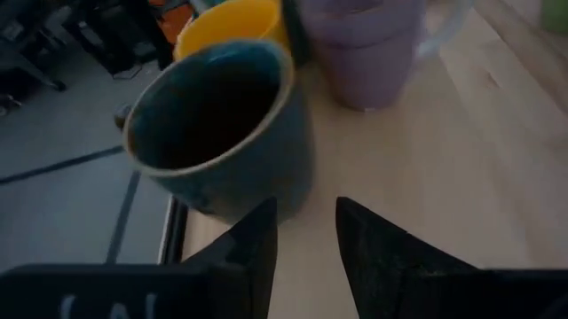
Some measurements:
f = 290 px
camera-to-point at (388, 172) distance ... 21 cm
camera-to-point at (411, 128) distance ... 22 cm
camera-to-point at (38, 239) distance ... 176 cm
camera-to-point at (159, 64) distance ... 247 cm
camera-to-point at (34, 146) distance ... 241 cm
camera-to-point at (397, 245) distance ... 7 cm
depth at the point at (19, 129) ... 266 cm
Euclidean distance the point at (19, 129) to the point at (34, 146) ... 47 cm
